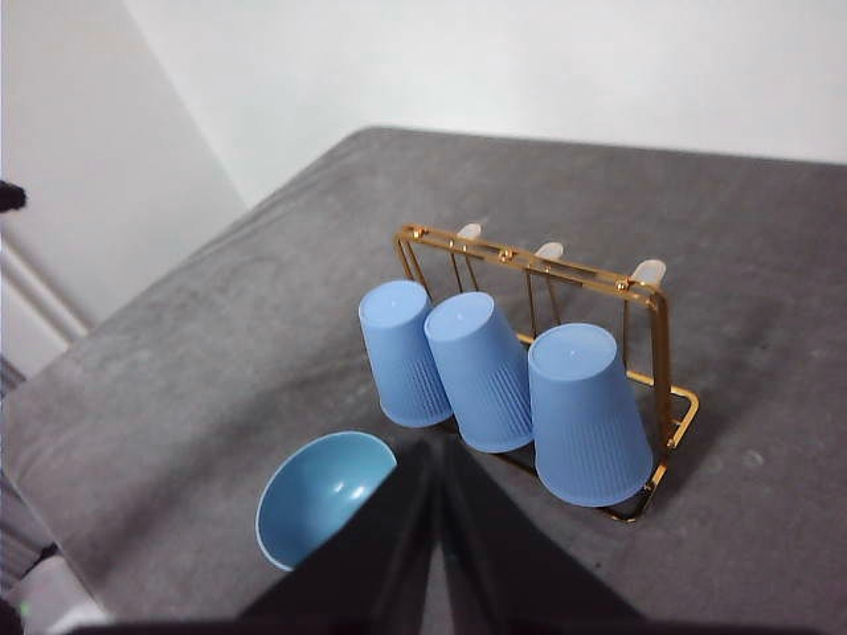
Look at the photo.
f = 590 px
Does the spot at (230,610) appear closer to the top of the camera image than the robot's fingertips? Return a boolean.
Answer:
False.
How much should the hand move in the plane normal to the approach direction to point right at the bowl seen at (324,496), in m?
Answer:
Go 0.09 m to the left and 0.26 m down.
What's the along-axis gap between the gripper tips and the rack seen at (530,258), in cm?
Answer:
Approximately 30 cm.
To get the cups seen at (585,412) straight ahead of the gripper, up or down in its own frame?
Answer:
For pointing at the cups seen at (585,412), the required vertical shift in the gripper frame is down.
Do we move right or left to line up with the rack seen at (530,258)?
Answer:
Right, as far as I can tell.
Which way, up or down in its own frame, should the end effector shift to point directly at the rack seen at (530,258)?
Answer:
It's down in the gripper's frame.
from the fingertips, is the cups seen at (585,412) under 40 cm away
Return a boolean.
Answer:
true
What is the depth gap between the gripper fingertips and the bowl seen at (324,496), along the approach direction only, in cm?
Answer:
Something like 32 cm.
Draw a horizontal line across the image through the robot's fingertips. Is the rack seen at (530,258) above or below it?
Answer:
The rack seen at (530,258) appears above the robot's fingertips in the image.
